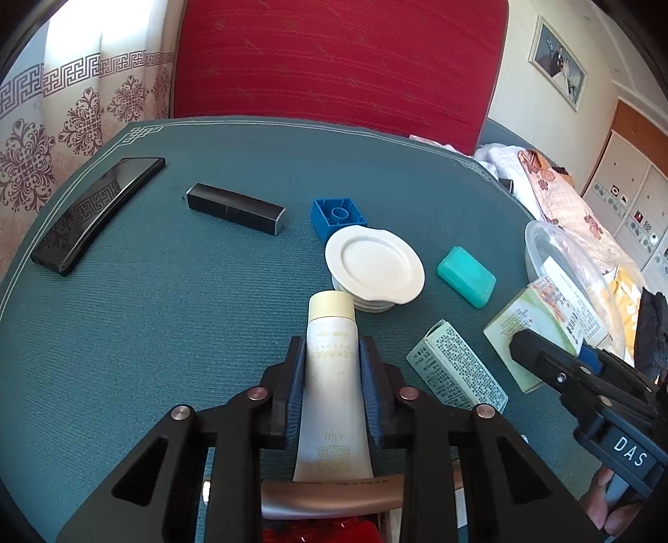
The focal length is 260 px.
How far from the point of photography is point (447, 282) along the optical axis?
0.189m

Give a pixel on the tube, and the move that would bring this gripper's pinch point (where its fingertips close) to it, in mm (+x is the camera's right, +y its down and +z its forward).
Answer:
(332, 376), offset (2, 6, -29)

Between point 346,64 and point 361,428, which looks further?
point 346,64

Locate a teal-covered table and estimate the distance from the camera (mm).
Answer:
[167,334], 119 mm

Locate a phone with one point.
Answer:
(96,213)

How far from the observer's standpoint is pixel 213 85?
76.3cm

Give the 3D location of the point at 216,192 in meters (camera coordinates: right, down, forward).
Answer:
(-0.087, -0.067, 0.178)

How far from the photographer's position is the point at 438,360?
121mm

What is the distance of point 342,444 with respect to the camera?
0.086 meters

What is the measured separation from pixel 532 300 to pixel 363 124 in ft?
4.058

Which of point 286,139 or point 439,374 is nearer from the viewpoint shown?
point 439,374

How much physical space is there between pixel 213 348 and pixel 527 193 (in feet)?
5.382

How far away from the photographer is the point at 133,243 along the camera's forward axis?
150 mm

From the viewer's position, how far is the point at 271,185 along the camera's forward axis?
230mm

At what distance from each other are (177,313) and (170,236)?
6.8 centimetres

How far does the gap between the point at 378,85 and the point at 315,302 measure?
126.5cm

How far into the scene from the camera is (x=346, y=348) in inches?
4.30

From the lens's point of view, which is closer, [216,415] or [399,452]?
[216,415]

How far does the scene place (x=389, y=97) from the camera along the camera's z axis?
1.003 metres

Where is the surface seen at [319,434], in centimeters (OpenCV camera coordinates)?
(-0.4, 6.1, 8.8)
